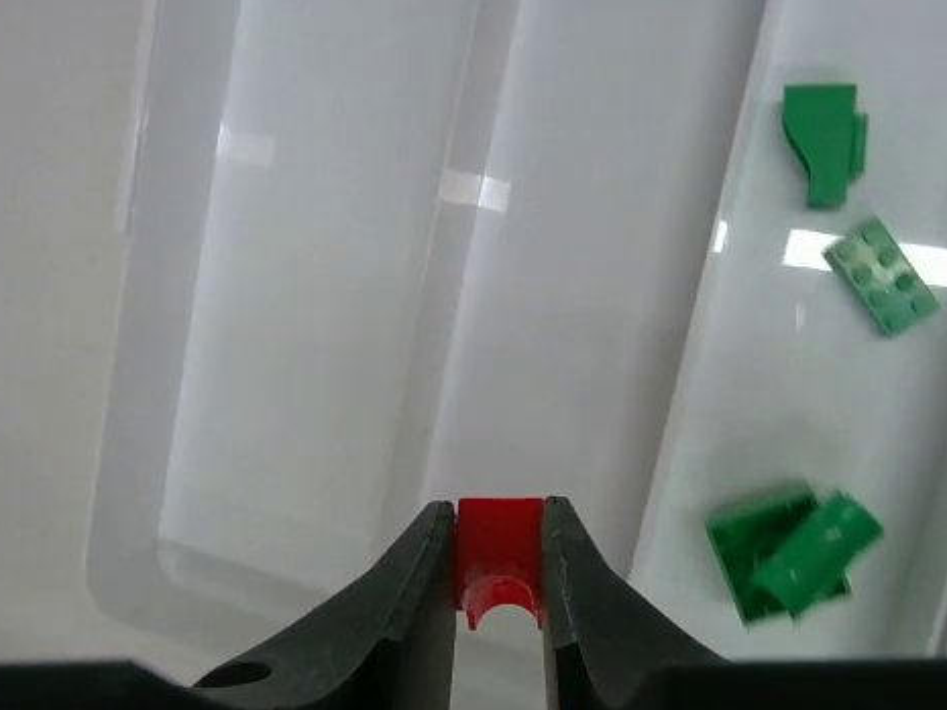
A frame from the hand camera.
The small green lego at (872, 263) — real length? 3.1 centimeters end to end.
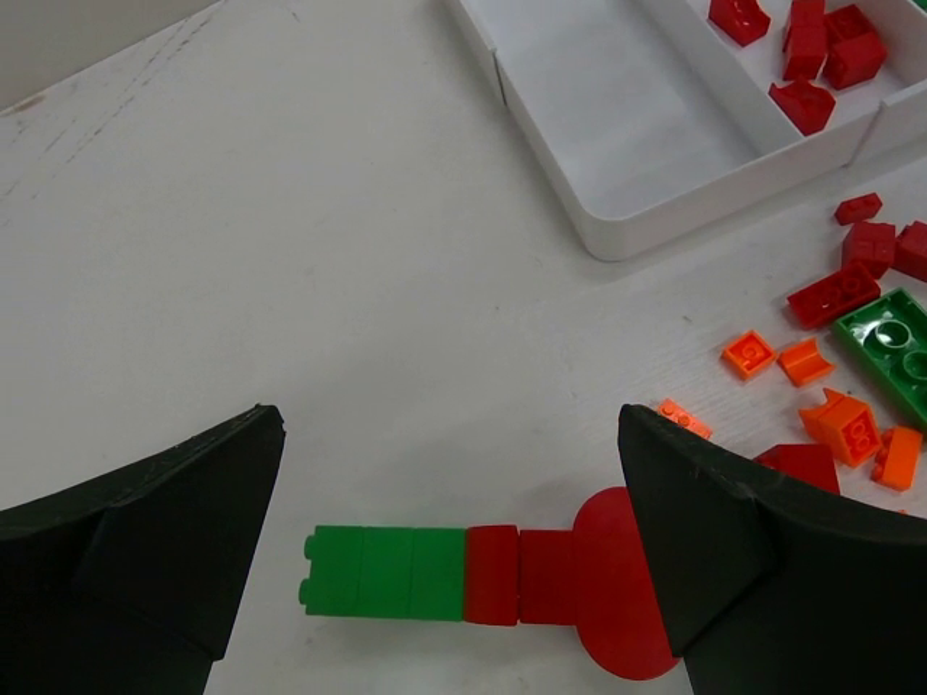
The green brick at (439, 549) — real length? 3.0 centimeters end to end.
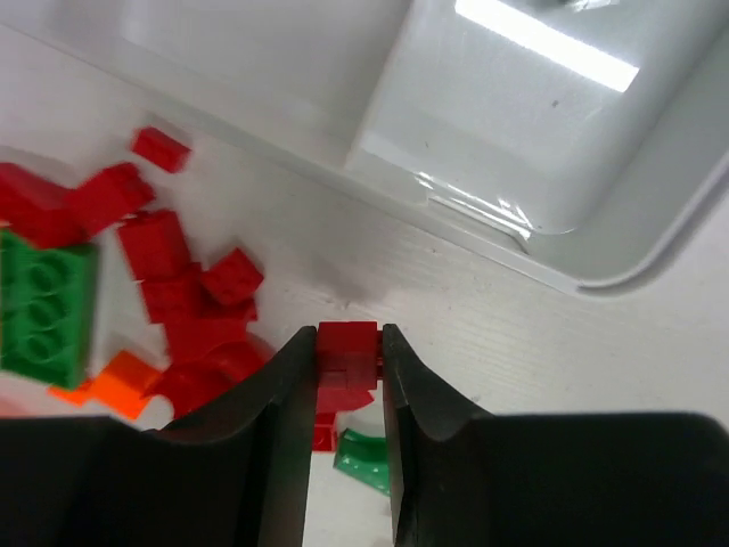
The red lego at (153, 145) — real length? 1.7 centimeters end to end.
